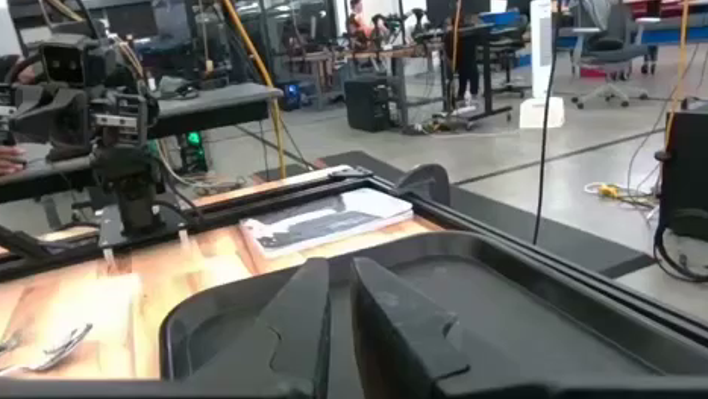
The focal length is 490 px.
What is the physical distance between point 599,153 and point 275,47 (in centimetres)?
316.9

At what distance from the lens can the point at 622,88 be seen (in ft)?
16.59

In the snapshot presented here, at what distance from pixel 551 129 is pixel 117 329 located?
13.823 feet

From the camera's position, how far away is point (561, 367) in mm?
382

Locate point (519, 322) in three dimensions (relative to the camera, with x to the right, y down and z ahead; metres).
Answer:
(0.139, 0.104, 0.439)

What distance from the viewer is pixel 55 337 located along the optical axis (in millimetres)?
475

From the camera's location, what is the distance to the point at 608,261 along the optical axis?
2.13 m

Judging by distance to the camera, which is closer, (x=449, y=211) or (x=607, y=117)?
(x=449, y=211)

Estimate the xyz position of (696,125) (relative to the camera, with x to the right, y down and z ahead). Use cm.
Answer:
(132.2, -29.1, 205.8)

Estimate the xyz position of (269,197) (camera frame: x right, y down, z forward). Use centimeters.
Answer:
(-14.0, -0.3, 79.3)

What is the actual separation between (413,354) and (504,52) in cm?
496.9

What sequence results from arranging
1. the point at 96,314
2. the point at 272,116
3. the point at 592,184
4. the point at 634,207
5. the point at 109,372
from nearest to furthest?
1. the point at 109,372
2. the point at 96,314
3. the point at 272,116
4. the point at 634,207
5. the point at 592,184

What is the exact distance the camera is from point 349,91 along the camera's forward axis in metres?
4.99

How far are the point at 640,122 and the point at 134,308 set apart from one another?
173.07 inches

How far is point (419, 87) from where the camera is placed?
515.0cm

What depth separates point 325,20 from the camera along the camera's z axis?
16.820 ft

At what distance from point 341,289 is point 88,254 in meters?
0.38

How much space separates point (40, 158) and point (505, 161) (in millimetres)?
2983

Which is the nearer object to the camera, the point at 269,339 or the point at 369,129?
the point at 269,339

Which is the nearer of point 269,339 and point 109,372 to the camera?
point 269,339

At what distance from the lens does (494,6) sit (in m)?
4.67

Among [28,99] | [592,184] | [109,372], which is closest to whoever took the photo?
[109,372]

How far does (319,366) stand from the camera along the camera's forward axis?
0.221 feet
